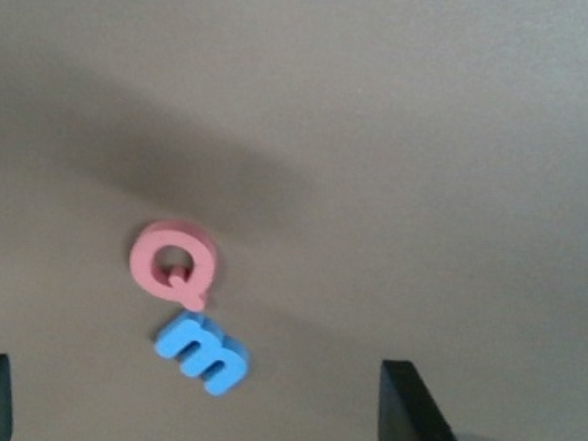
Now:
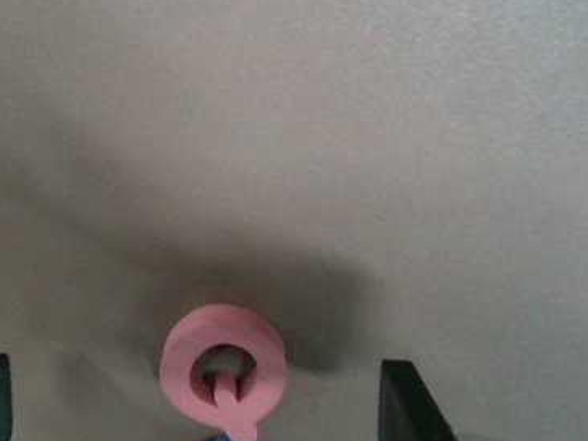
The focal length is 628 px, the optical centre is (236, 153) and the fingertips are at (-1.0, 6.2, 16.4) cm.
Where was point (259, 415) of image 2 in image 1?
[202, 290]
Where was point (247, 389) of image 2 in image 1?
[190, 273]
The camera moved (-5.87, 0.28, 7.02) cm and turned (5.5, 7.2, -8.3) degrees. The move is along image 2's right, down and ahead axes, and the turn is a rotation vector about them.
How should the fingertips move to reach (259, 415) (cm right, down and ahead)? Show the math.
In image 1: (202, 290)
Lens distortion: small
Corrected for the turn = (202, 290) rotated by (-5.5, -7.2, 8.3) degrees = (95, 345)
Disparity in x = 95 - 259 = -164 px
Pixels from centre = 95 - 236 = -141 px
Depth = (focal length * move right - pixels from centre * move ahead) / disparity = (628 * (-5.87) - (-141) * 7.02) / (-164) = (-3686.36 - (-989.82)) / (-164) = -2696.54 / (-164) = 16.4 cm
Right of the camera = (x - centre x) * depth / focal length = (259 - 236) * 16.4 / 628 = 0.6 cm
Down from the camera = (y - centre y) * depth / focal length = (415 - 153) * 16.4 / 628 = 6.8 cm
From the fingertips = (right, down, depth) - fingertips = (0.6, 6.8, 16.4) - (-1.0, 6.2, 16.4) = (1.6, 0.6, 0.0) cm
Is that point where the fingertips would close? yes
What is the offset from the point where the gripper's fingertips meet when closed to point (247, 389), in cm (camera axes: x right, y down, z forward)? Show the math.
In image 1: (190, 273)
Lens distortion: small
Corrected for the turn = (190, 273) rotated by (-5.5, -7.2, 8.3) degrees = (85, 326)
Disparity in x = 85 - 247 = -162 px
Pixels from centre = 85 - 236 = -151 px
Depth = (focal length * move right - pixels from centre * move ahead) / disparity = (628 * (-5.87) - (-151) * 7.02) / (-162) = (-3686.36 - (-1060.02)) / (-162) = -2626.34 / (-162) = 16.2 cm
Right of the camera = (x - centre x) * depth / focal length = (247 - 236) * 16.2 / 628 = 0.3 cm
Down from the camera = (y - centre y) * depth / focal length = (389 - 153) * 16.2 / 628 = 6.1 cm
From the fingertips = (right, down, depth) - fingertips = (0.3, 6.1, 16.2) - (-1.0, 6.2, 16.4) = (1.3, -0.1, -0.2) cm
Is that point where the fingertips would close? yes
